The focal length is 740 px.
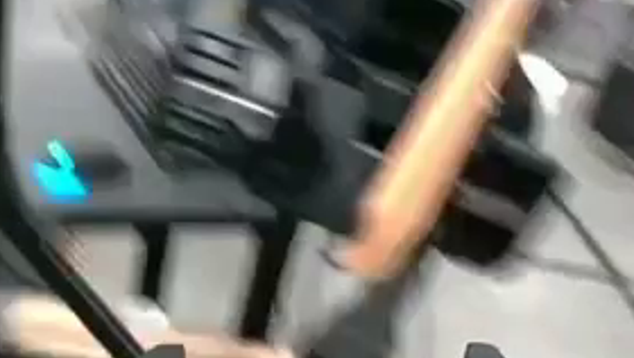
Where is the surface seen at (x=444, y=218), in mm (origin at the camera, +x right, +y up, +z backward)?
(60, -20, -362)

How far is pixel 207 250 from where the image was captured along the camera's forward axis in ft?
7.708

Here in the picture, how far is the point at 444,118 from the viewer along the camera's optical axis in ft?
0.935

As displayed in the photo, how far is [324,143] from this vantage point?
0.316m

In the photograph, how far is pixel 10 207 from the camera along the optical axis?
22.77 inches

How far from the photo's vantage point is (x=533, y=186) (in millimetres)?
349

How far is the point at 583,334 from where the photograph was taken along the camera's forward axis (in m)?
2.923

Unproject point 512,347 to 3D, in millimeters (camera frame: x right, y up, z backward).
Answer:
(704, -616, -2707)

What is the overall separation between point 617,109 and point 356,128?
532.7cm

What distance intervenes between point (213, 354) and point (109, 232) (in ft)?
0.808

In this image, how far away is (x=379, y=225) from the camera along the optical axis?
0.261m

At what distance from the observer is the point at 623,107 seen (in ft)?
17.142

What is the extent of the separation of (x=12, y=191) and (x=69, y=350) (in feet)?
0.810

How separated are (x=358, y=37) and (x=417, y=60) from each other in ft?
0.096

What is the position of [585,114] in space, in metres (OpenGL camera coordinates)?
(1.892, 0.443, -5.525)

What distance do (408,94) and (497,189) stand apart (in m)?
0.060

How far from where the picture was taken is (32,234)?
1.957 feet
